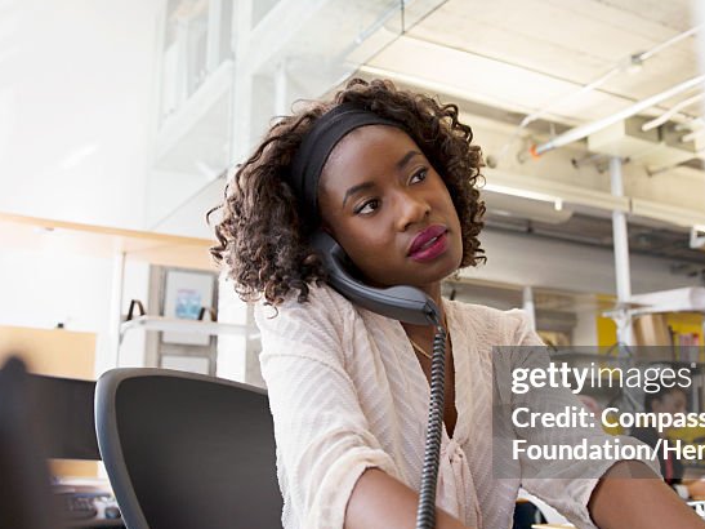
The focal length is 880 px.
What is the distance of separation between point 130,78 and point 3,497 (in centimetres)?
683

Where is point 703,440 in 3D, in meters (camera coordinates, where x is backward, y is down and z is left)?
(-0.59, 0.12, -0.23)

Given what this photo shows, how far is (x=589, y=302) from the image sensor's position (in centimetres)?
947

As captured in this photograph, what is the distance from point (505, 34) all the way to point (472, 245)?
484cm

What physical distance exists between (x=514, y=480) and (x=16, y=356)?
2.69 feet

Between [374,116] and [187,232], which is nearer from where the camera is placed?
[374,116]

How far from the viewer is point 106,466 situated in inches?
41.5

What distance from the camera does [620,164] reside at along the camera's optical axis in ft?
25.8

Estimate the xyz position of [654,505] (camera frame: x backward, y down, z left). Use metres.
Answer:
(-0.91, 0.25, -0.31)

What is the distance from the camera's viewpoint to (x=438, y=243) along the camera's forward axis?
994mm

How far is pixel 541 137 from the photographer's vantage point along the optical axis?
7489 mm

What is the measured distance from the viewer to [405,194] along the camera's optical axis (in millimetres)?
1003

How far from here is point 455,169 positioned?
3.94 ft

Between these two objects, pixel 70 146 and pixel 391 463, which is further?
pixel 70 146

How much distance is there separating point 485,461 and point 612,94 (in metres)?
6.30

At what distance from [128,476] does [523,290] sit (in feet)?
26.5

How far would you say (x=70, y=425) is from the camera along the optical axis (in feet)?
8.67

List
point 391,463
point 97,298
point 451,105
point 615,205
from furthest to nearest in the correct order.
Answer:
point 615,205 → point 97,298 → point 451,105 → point 391,463

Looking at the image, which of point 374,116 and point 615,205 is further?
point 615,205

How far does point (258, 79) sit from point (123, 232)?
1019 mm

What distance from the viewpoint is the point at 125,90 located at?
671 cm

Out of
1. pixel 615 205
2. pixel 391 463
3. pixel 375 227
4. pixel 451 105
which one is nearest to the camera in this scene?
pixel 391 463

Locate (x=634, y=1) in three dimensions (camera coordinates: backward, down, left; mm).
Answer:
(-5561, -1661, -1788)
